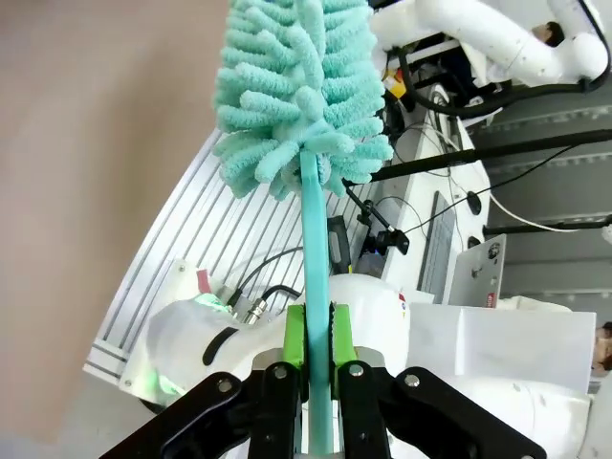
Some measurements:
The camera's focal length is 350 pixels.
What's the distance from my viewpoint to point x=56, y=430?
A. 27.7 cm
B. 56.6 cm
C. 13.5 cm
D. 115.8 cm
A. 27.7 cm

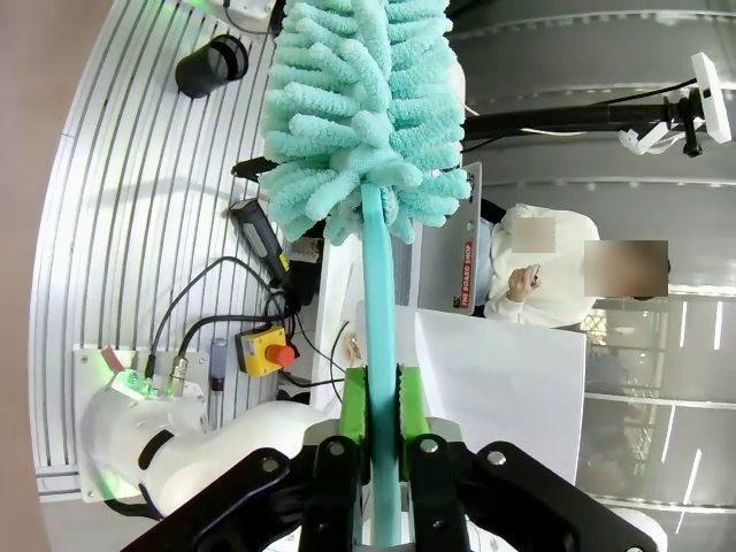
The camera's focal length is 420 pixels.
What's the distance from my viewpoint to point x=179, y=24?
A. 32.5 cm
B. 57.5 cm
B. 57.5 cm

